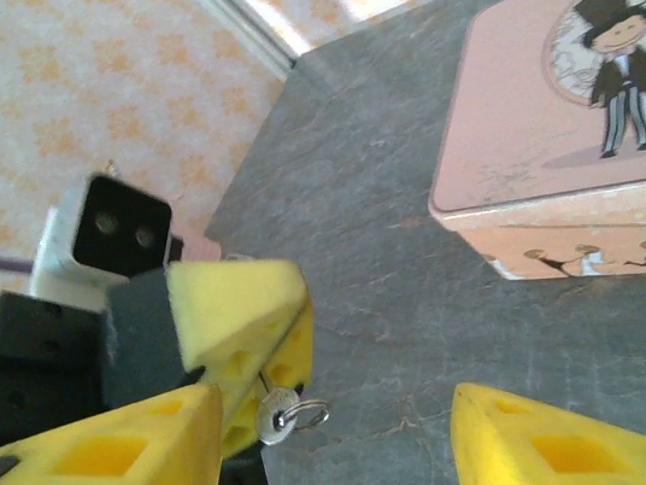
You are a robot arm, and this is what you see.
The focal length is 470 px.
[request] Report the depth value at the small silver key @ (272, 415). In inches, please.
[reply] 5.9 inches
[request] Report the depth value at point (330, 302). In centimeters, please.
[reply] 42.1 centimeters
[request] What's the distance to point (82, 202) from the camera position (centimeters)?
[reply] 18.8 centimeters
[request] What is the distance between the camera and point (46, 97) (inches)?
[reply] 24.5 inches
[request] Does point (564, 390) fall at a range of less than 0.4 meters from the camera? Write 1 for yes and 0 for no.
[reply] 1
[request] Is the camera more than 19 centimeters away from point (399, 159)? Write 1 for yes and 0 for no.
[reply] 1
